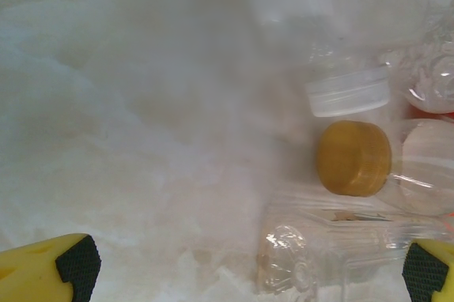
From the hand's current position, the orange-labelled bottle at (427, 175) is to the right.
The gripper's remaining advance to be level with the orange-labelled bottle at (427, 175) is 9 cm.
